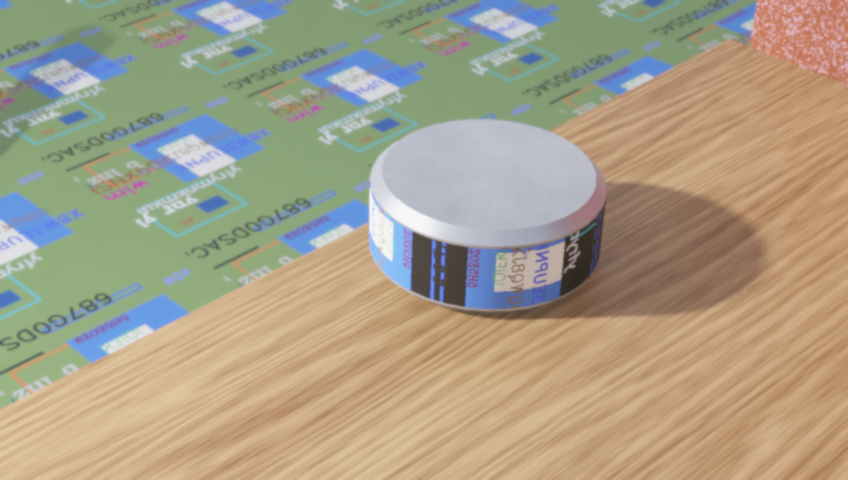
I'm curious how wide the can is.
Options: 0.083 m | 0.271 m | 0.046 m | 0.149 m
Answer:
0.083 m
